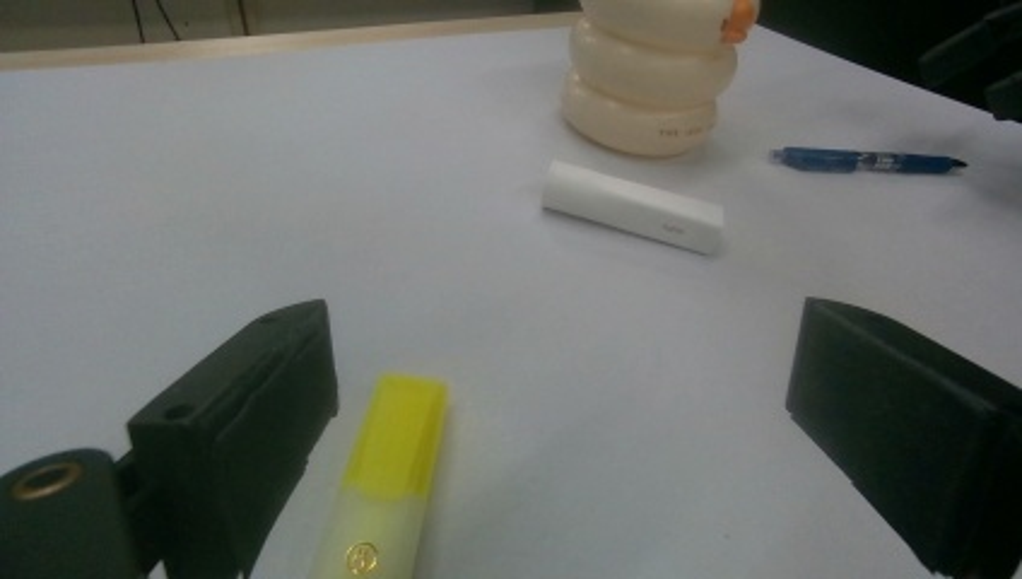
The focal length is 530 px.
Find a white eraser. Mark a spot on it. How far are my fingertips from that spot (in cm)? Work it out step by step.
Where the fingertips would meet: at (556, 324), depth ≈ 11.4 cm
White eraser: at (632, 208), depth ≈ 25.5 cm
Forward = object depth − fingertip depth = 25.5 − 11.4 = 14.1 cm
Right of the fingertips ≈ 4.9 cm
Down from the fingertips ≈ -4.7 cm
Straight-line distance = √(forward² + right² + down²) = √(14.1² + 4.9² + (-4.7)²) = 15.6 cm
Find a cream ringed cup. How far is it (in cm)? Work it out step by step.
Position in the image: (652, 73)
Edges: (567, 78), (731, 78)
Size in the image = 731 − 567 = 164 px
Physical size ≈ 9.7 cm
Distance = focal length × physical size / size in the image = 530 × 9.7 / 164 = 31.3 cm
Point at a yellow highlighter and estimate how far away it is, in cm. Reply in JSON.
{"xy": [382, 481], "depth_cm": 14.2}
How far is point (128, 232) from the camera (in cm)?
22.3
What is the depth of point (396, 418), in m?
0.156
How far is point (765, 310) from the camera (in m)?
0.237
